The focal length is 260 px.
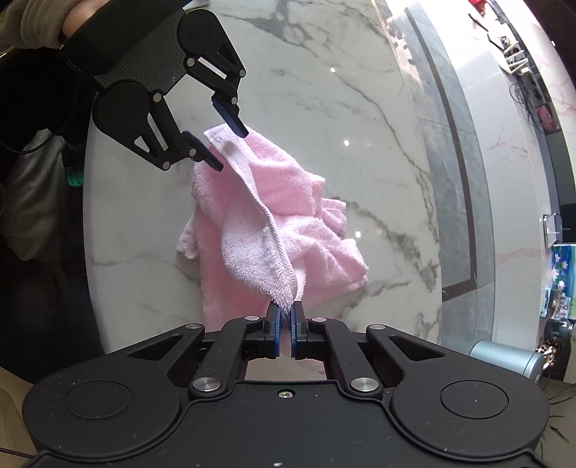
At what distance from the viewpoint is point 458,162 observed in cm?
100.1

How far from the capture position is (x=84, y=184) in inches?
11.12

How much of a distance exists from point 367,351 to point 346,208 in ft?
1.048

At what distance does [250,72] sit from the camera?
1.153 ft

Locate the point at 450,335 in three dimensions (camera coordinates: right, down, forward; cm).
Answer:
(70.1, 39.7, 94.8)

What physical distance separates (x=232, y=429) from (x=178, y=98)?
15.50 inches

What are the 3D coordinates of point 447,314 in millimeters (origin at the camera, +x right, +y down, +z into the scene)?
(667, 296, 941)

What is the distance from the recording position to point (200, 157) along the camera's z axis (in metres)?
0.221

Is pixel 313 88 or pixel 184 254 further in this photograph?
pixel 313 88

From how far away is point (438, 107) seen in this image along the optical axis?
0.993 m

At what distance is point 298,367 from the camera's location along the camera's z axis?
0.356 meters

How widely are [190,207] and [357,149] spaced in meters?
0.263

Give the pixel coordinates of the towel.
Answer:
(259, 223)

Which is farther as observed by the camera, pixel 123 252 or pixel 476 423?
pixel 123 252

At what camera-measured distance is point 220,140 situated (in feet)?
0.830

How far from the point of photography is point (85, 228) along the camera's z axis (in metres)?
0.282

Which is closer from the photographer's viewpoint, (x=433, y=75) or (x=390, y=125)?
(x=390, y=125)

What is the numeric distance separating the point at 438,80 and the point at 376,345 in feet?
4.803
